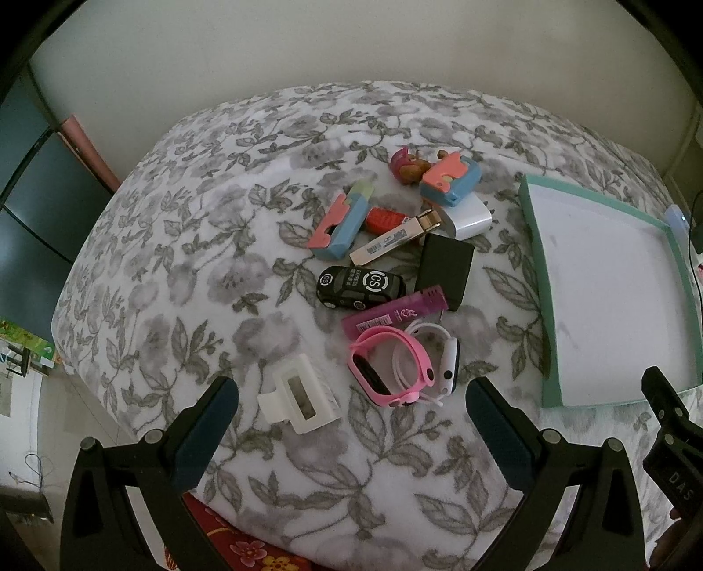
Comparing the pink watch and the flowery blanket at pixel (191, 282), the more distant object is the flowery blanket.
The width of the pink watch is 5 cm.
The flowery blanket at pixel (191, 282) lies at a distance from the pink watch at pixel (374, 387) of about 23 cm.
